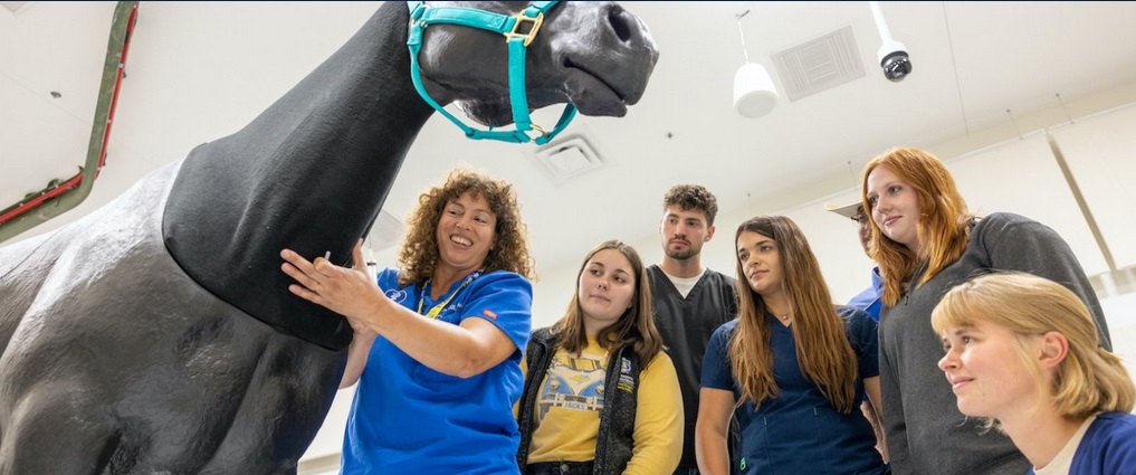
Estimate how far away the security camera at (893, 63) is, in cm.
289.3
